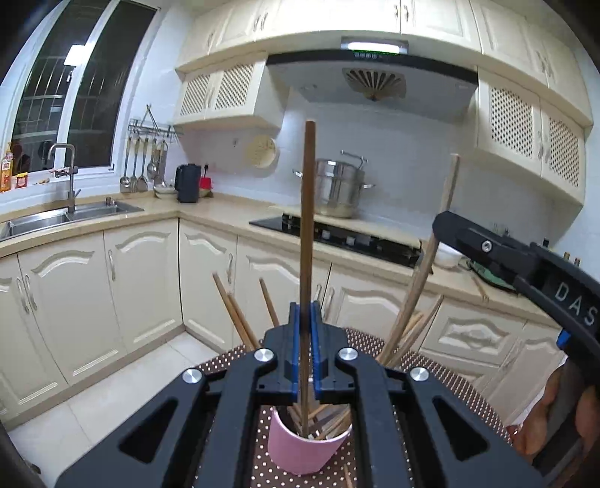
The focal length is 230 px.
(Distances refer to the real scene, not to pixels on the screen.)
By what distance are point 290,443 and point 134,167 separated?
165.1 cm

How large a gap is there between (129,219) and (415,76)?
1310mm

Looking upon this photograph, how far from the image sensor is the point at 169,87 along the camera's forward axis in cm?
113.5

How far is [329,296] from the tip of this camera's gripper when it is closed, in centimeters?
68.0

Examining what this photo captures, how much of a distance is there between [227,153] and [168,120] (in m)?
0.54

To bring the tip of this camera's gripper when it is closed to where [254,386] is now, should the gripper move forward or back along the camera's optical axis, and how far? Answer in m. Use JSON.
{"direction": "back", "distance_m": 0.067}

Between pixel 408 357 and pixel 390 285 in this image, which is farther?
pixel 390 285

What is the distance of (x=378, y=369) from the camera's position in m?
0.07

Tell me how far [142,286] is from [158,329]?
30.2 centimetres

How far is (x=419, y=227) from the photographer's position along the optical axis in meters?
1.14

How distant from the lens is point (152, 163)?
4.156ft

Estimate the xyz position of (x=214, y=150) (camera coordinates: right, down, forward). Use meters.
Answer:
(-0.674, -0.771, 1.568)

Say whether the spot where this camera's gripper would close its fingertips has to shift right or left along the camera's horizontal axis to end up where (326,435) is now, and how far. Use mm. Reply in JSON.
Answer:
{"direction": "right", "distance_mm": 23}

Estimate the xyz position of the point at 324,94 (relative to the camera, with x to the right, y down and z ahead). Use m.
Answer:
(0.131, -0.883, 1.091)

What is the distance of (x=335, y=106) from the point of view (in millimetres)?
1171

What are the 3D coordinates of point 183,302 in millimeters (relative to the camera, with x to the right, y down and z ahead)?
(-684, 300, 1191)

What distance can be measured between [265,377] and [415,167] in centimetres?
128.4

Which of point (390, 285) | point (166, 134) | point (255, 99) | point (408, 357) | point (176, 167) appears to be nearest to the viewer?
point (408, 357)

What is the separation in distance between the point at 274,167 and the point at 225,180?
0.42m

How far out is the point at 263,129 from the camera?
1362 millimetres

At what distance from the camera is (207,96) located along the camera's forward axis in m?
1.15

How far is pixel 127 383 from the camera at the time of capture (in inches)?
29.39

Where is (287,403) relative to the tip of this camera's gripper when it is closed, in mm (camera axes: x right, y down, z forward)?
(-4, 16, -66)

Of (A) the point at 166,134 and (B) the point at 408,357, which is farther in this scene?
(A) the point at 166,134

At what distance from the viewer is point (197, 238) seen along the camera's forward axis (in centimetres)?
101.8

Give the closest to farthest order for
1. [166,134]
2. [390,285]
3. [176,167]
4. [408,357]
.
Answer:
1. [408,357]
2. [390,285]
3. [166,134]
4. [176,167]

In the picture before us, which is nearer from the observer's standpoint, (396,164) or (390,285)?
(390,285)
